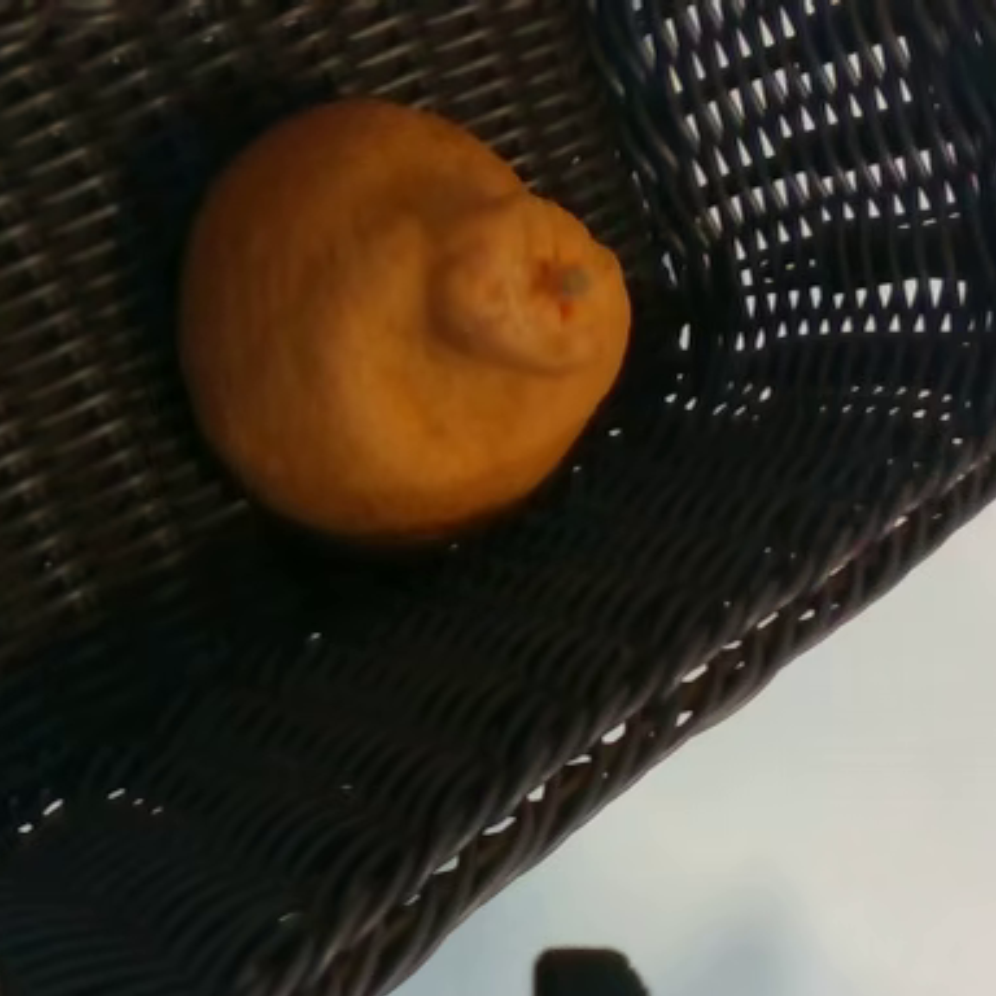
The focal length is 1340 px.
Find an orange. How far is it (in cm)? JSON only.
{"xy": [392, 322], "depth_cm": 27.8}
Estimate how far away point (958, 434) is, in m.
0.308
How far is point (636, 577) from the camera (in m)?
0.300
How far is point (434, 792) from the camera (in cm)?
25.4
